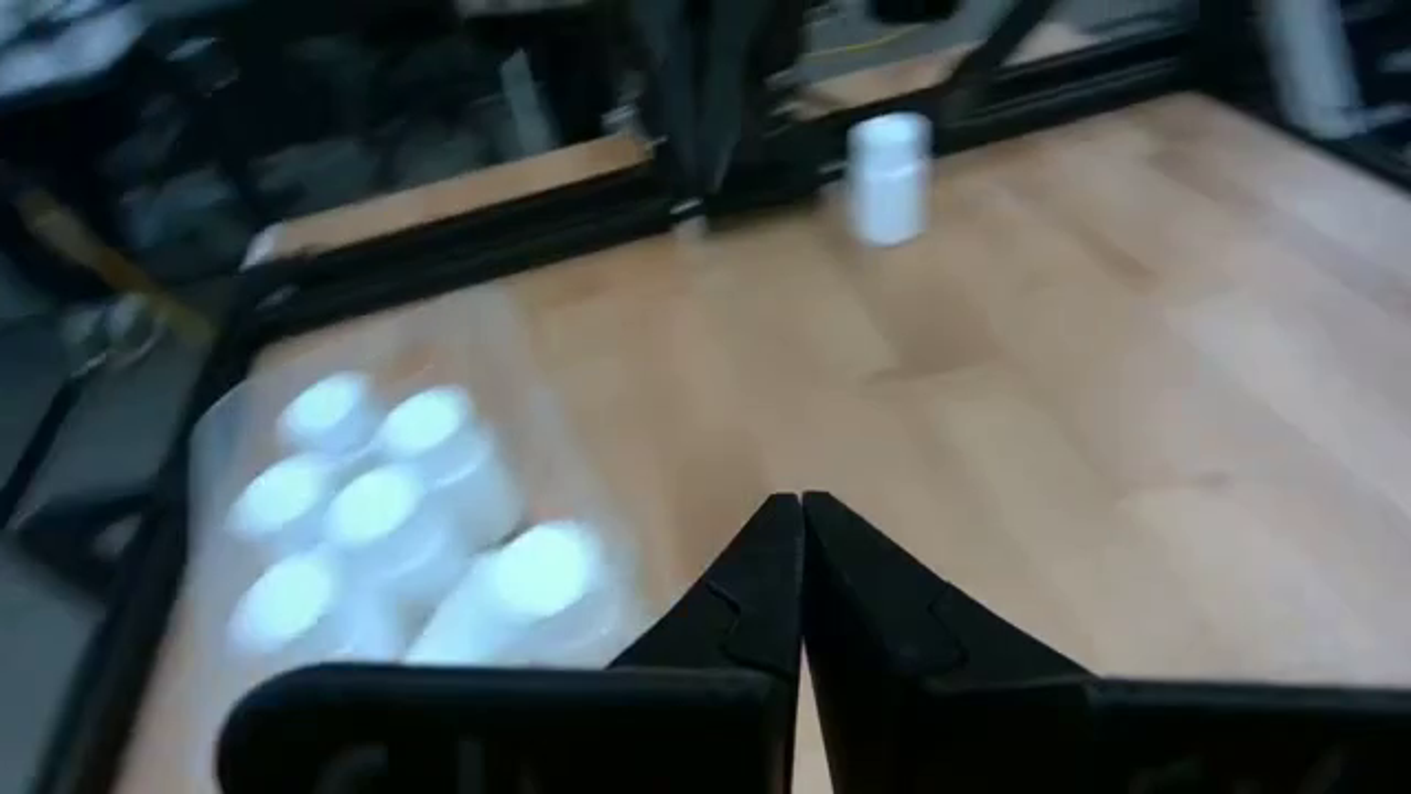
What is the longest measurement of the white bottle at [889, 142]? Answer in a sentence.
It's about 7.7 cm long.
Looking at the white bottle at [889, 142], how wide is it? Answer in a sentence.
I'd put it at 4.9 cm.
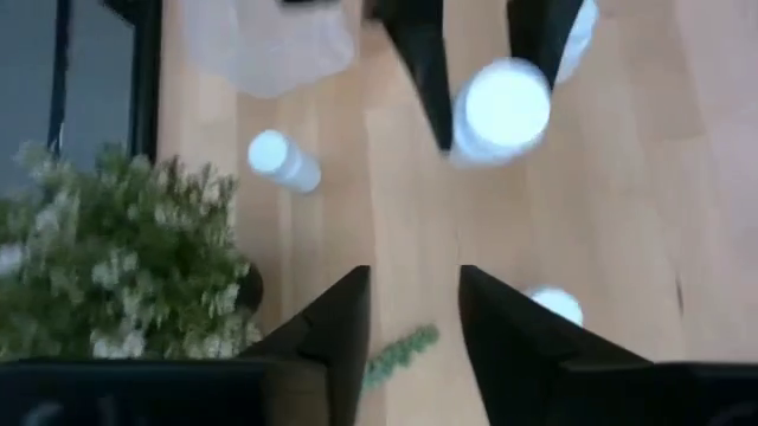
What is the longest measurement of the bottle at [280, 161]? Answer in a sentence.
It's about 7.1 cm long.
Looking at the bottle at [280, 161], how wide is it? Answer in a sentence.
I'd put it at 3.8 cm.
